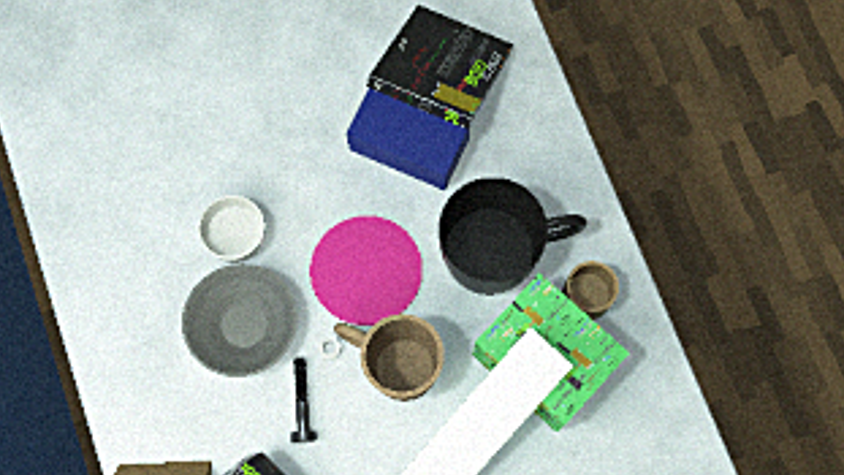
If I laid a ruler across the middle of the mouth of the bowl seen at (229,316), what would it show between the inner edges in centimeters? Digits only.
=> 10
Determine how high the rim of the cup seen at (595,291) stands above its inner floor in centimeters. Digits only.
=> 3
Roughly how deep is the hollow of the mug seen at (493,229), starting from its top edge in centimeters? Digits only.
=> 7
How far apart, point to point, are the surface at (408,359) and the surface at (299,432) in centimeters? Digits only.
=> 12
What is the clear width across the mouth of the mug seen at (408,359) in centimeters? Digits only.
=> 6
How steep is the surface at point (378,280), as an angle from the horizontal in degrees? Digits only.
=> 0
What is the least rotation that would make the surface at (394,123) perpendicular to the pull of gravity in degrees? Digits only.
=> 0
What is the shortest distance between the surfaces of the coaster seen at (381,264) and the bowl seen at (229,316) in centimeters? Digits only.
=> 3
